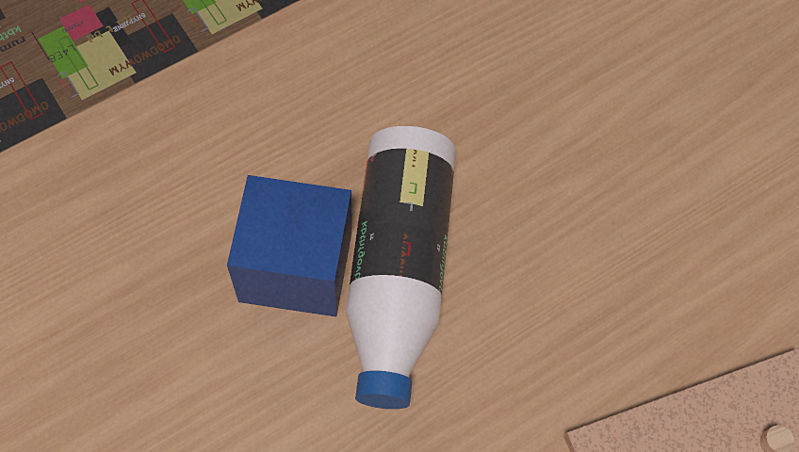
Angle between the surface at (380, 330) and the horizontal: 28 degrees
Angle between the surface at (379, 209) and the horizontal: 34 degrees
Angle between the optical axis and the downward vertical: 24 degrees
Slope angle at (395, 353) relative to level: 27 degrees
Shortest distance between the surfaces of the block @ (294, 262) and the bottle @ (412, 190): 0.4 centimeters
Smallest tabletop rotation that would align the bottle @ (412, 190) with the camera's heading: 2 degrees
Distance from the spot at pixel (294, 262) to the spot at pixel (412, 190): 8.0 centimeters
